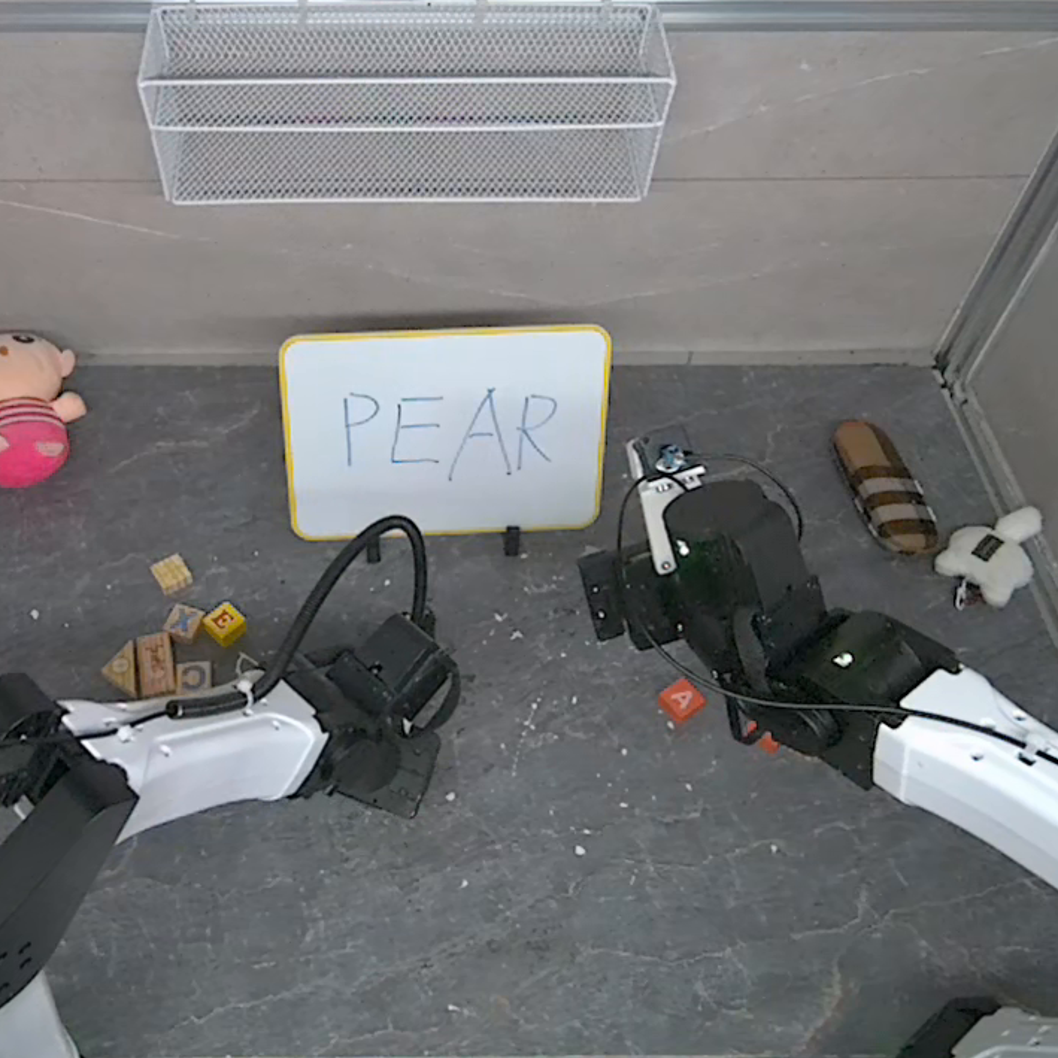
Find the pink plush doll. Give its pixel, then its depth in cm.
(11, 388), 111.6 cm
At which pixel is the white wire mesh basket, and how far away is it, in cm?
(223, 126), 95.6 cm
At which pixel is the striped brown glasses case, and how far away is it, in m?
(888, 499), 1.079 m
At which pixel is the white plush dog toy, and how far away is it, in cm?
(991, 563), 102.5 cm
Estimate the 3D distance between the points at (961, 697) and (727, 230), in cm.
69.7
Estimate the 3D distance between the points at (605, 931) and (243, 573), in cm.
45.3
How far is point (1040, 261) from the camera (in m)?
1.136
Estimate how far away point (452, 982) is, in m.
0.823
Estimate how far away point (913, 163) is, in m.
1.077
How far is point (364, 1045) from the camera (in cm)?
79.7
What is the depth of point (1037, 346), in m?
1.169
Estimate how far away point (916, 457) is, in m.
1.156
